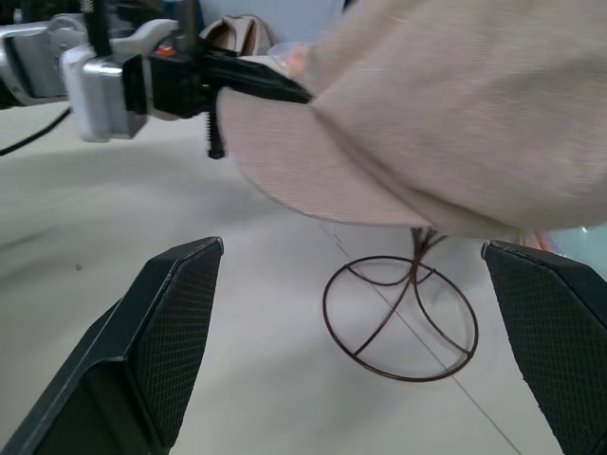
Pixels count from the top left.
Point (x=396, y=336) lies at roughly 14.3 inches from the camera.
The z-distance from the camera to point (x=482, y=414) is 12.4 inches.
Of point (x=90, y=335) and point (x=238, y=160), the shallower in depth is point (x=90, y=335).
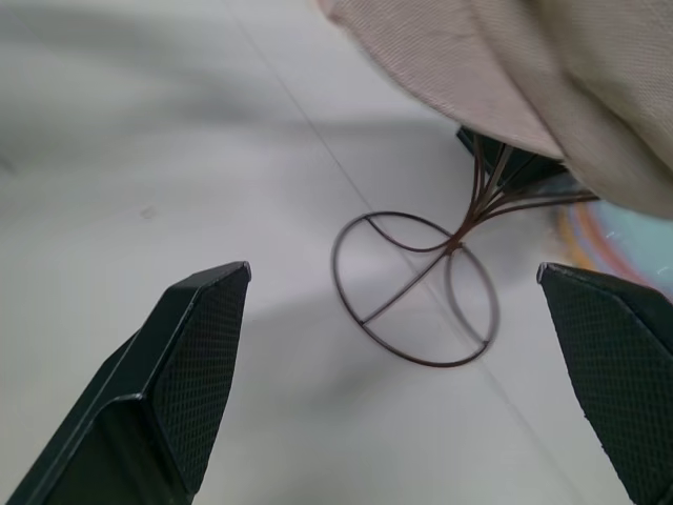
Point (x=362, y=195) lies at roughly 16.6 inches from the camera.
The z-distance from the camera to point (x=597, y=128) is 6.3 inches.
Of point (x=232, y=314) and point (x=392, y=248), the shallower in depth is point (x=232, y=314).
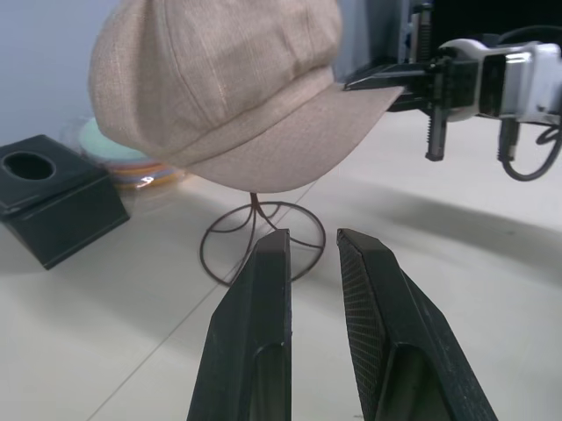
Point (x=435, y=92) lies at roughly 10.8 inches from the camera.
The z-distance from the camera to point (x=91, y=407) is 11.7 inches.
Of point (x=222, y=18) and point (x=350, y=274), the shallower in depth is point (x=350, y=274).
